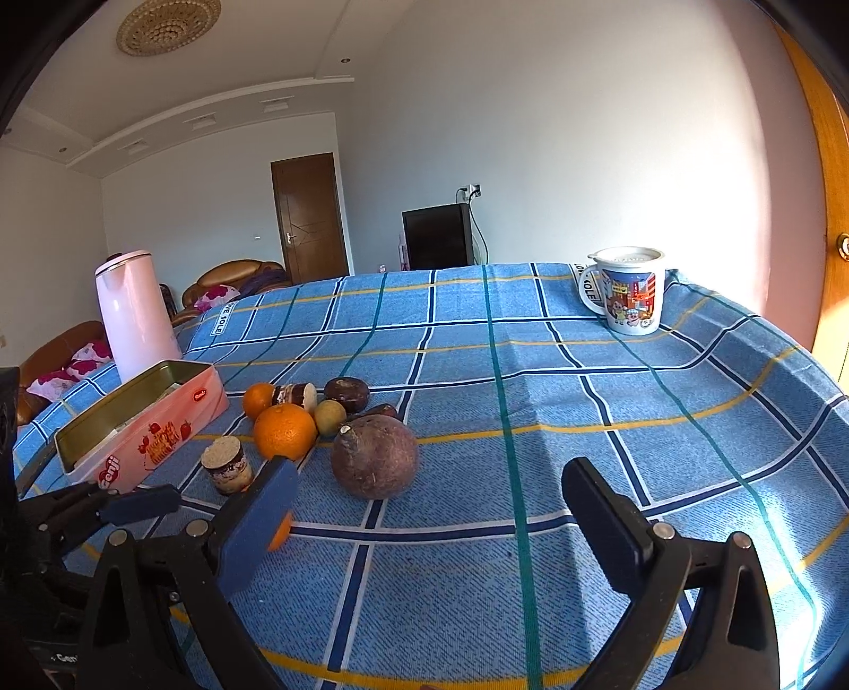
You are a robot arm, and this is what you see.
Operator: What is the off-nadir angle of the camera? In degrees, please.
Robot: 68
